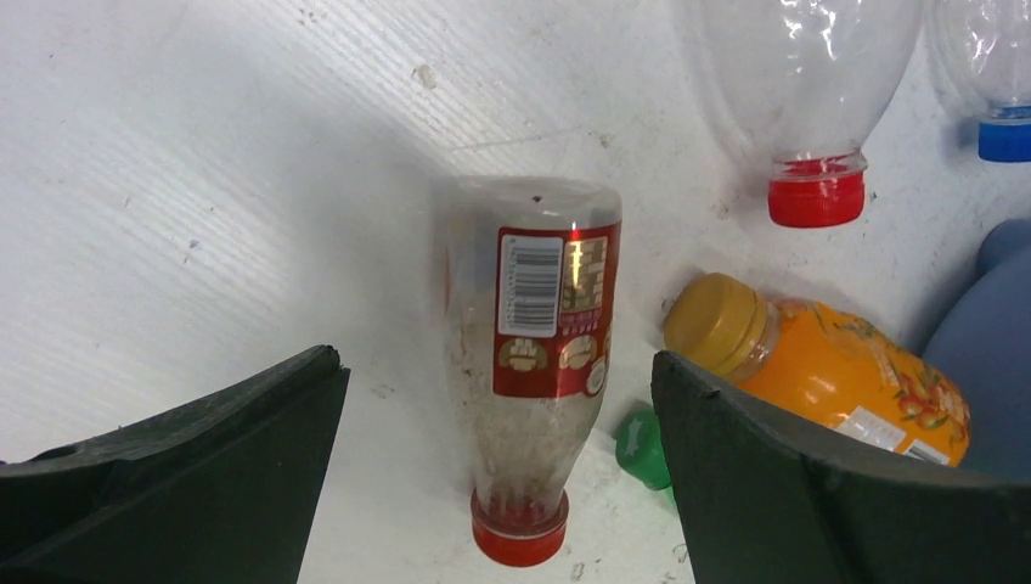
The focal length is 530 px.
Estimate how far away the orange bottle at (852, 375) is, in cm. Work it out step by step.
Physical size ≈ 12.3 cm
Edge pixels: (676, 302), (967, 424)
Size in the image = sqrt((967 - 676)^2 + (424 - 302)^2) = 316 px
Distance = focal length * physical size / size in the image = 530 * 12.3 / 316 = 20.6 cm
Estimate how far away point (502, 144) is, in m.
0.20
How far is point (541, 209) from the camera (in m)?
0.15
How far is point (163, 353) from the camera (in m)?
0.19
